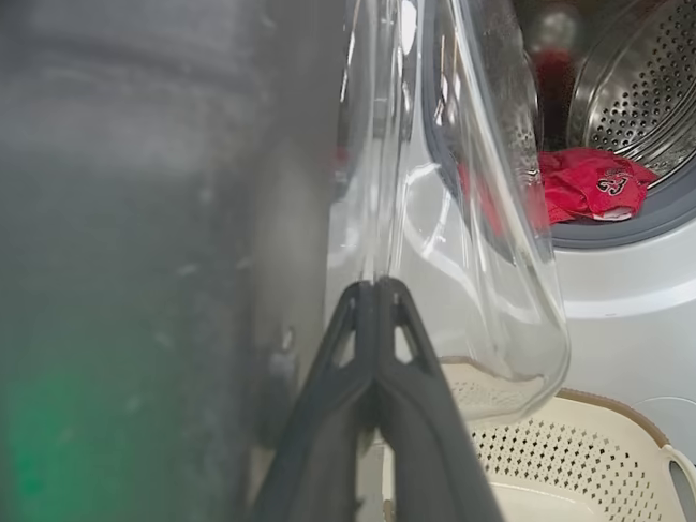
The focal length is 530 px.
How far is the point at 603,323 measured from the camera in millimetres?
553

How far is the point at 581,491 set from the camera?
0.610 meters

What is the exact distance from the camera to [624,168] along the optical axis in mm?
558

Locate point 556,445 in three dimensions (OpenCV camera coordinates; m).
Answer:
(0.235, 0.208, 0.608)

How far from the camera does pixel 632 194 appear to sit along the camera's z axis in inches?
20.67

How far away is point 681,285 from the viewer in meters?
0.521

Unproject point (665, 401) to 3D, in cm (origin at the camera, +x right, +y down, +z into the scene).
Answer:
(35.9, 16.0, 59.3)

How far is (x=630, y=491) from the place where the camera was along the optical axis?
22.14 inches

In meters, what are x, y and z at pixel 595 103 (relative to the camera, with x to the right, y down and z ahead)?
(0.366, -0.232, 0.738)

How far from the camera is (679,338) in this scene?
0.542 m

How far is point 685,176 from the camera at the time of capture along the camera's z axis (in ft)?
1.613

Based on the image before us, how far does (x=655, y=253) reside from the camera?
0.516 meters
